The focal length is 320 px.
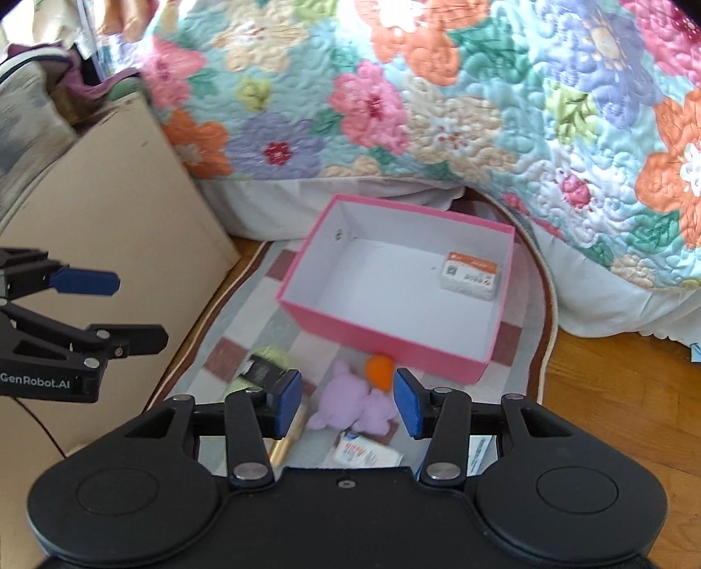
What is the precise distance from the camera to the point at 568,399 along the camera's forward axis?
355 millimetres

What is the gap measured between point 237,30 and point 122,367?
0.533m

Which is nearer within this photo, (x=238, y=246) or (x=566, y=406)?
(x=566, y=406)

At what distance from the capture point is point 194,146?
1.450ft

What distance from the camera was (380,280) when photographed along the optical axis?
50.1 centimetres

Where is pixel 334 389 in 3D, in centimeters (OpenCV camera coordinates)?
(-1.3, 10.9, 40.5)

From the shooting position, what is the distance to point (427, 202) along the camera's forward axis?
0.488 meters

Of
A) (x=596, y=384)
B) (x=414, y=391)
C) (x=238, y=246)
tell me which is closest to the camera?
(x=414, y=391)

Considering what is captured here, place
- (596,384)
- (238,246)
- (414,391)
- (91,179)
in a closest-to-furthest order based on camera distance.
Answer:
1. (414,391)
2. (91,179)
3. (596,384)
4. (238,246)

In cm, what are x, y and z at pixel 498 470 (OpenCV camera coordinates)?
(3.0, 3.2, 5.3)

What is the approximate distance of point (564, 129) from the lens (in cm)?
21.5

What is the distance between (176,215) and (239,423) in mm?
454

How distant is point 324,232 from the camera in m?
0.469

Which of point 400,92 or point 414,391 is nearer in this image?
point 414,391

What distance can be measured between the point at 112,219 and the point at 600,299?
2.044 ft

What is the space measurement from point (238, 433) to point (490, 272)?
425mm

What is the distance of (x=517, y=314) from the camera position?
0.424m

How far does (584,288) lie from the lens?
0.328 m

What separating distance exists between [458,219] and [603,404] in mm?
333

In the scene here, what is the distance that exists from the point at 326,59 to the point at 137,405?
0.603 m

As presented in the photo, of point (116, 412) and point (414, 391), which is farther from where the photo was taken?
point (116, 412)

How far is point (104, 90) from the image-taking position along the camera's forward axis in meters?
0.330

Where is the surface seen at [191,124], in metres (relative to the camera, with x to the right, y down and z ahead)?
(-0.231, -0.270, 0.406)
